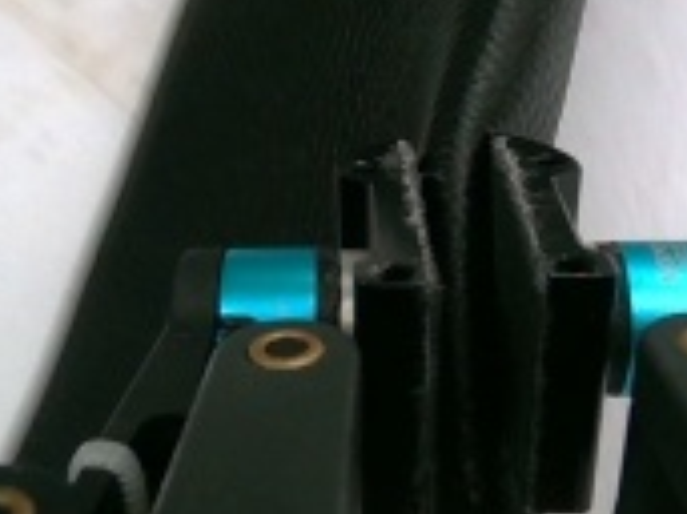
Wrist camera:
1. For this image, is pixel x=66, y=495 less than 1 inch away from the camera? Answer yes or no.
No.
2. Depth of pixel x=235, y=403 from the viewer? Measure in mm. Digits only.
70
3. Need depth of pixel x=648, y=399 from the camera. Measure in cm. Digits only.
7
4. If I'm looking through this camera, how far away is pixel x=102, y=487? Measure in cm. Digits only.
6
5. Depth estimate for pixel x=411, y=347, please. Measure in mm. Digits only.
90
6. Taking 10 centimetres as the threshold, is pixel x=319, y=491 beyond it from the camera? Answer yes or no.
No.
